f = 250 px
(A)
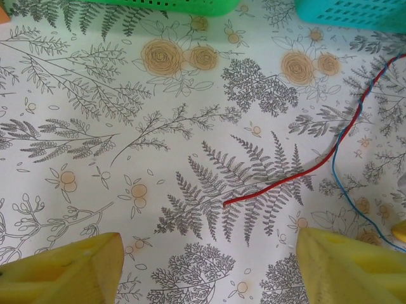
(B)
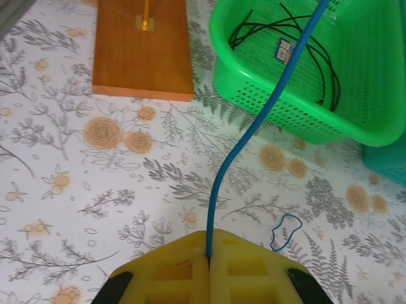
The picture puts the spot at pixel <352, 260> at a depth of 320 millimeters.
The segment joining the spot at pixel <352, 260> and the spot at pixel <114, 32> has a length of 424 millimeters.
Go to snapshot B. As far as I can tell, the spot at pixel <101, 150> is 269 millimeters from the camera.
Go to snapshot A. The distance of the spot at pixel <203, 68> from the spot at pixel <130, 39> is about 75 millimeters.
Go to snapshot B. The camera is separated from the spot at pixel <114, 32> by 308 millimeters.
